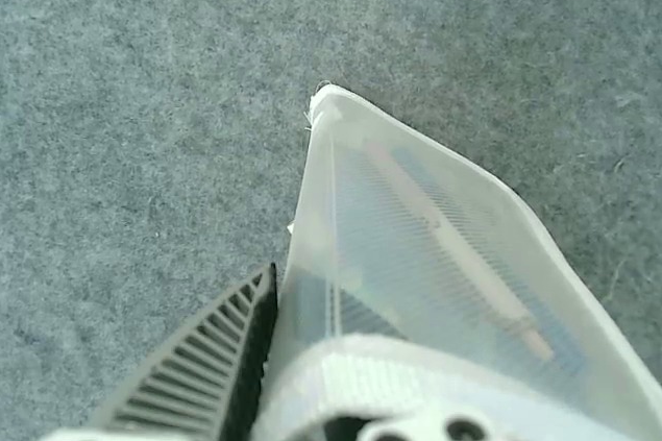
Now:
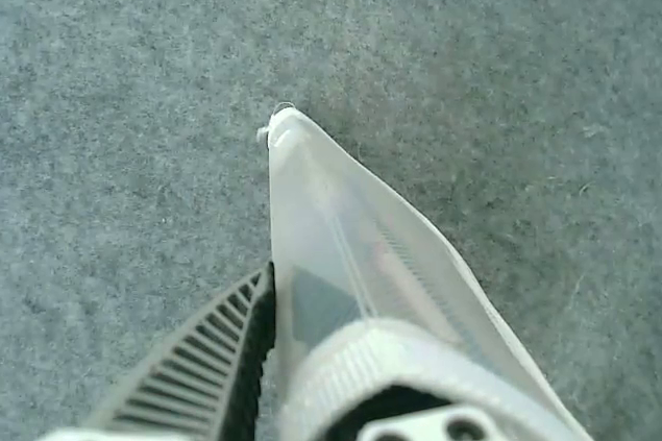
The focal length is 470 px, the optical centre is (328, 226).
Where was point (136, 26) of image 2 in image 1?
[109, 24]
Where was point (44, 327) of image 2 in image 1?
[39, 358]
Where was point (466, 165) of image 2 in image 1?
[486, 148]
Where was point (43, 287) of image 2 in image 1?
[34, 315]
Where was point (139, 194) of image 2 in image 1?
[128, 208]
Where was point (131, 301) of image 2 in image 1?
[130, 324]
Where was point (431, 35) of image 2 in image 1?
[437, 7]
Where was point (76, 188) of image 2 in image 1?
[60, 206]
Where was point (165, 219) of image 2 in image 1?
[158, 233]
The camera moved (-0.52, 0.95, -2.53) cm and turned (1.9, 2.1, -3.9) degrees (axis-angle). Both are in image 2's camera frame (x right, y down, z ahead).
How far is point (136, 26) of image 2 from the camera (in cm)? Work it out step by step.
Match in image 1: (109, 24)
Lens distortion: small
Corrected for the turn = (109, 24) rotated by (-1.9, -2.1, 3.9) degrees = (105, 24)
Shift in x = 105 - 136 = -31 px
Pixels from centre = 105 - 328 = -223 px
Depth = (focal length × move right - pixels from centre × move ahead) / shift = (470 × (-0.52) - (-223) × (-2.53)) / (-31) = (-244.4 - 564.19) / (-31) = -808.59 / (-31) = 26.1 cm
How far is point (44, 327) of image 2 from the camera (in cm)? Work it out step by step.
Match in image 1: (39, 358)
Lens distortion: small
Corrected for the turn = (39, 358) rotated by (-1.9, -2.1, 3.9) degrees = (3, 357)
Shift in x = 3 - 44 = -41 px
Pixels from centre = 3 - 328 = -325 px
Depth = (focal length × move right - pixels from centre × move ahead) / shift = (470 × (-0.52) - (-325) × (-2.53)) / (-41) = (-244.4 - 822.25) / (-41) = -1066.65 / (-41) = 26.0 cm
